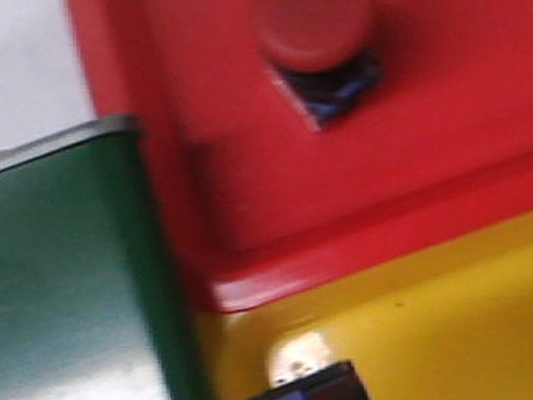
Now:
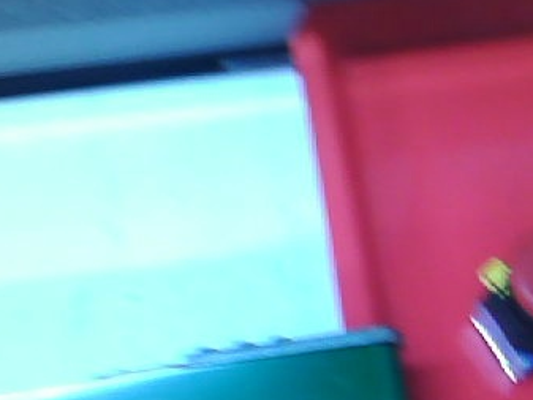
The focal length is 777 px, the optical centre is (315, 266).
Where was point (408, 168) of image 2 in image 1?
out of view
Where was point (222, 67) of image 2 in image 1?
out of view
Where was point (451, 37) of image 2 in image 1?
out of view
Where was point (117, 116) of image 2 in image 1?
out of view
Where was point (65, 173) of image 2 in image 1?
out of view
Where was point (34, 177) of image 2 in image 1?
out of view
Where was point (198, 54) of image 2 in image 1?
out of view
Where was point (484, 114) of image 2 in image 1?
out of view
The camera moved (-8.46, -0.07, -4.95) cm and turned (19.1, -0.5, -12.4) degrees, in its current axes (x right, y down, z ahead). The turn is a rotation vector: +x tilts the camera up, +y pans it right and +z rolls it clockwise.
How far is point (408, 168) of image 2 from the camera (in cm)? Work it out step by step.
In image 1: out of view, so can't triangulate
Depth ≈ 39.6 cm
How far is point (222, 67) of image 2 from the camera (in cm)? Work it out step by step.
In image 1: out of view, so can't triangulate
Depth ≈ 41.9 cm
